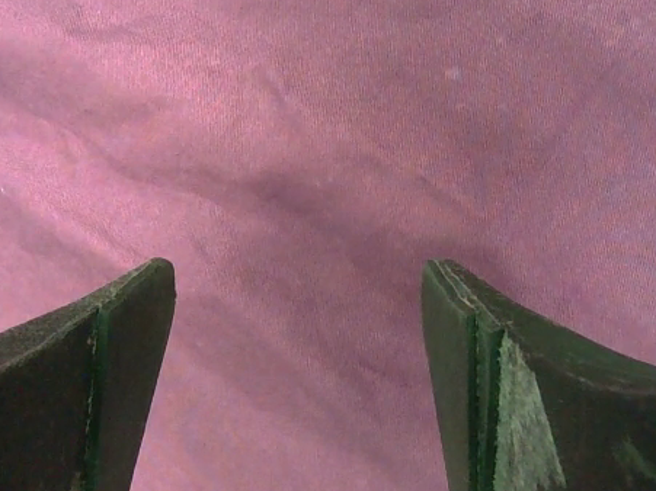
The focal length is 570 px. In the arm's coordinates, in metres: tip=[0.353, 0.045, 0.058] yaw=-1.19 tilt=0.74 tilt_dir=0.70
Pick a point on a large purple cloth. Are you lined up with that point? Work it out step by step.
Large purple cloth: pixel (298, 76)
Spot straight below the gripper: (331, 234)
Offset right in the image ~ -0.011 m
Offset up in the image ~ 0.050 m
Image right, in the arm's axes = (cos(yaw), sin(yaw)) = (cos(-1.19), sin(-1.19)) = (0.372, -0.928)
Image up, in the arm's axes = (-sin(yaw), cos(yaw)) = (0.928, 0.372)
Move = offset right * image right + offset up * image up = -0.011 * (0.372, -0.928) + 0.050 * (0.928, 0.372) = (0.042, 0.029) m
Goal = tip + move = (0.353, 0.045) + (0.042, 0.029) = (0.395, 0.074) m
Distance to move = sqrt(0.042**2 + 0.029**2) = 0.051 m
Lined up (within 0.02 m)? 0.051 >= 0.02, so no
